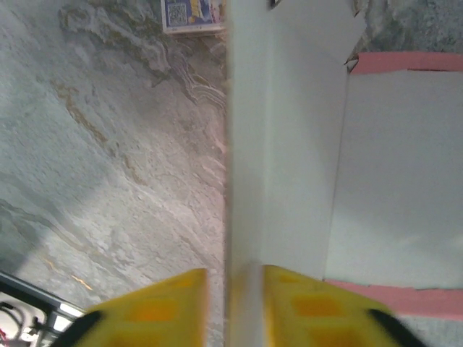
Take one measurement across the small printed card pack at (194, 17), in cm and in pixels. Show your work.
True size ≈ 4.7 cm
Endpoints: (161, 17), (223, 17)
Apparent size = 223 − 161 = 62 px
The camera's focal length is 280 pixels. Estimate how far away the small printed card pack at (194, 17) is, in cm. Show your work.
Depth = focal length × true size / apparent size = 280 × 4.7 / 62 = 21.2 cm
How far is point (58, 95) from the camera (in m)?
0.254
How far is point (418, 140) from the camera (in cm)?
22.9
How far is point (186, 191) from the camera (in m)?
0.262
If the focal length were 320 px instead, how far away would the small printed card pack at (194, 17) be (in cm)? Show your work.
Depth = focal length × true size / apparent size = 320 × 4.7 / 62 = 24.3 cm
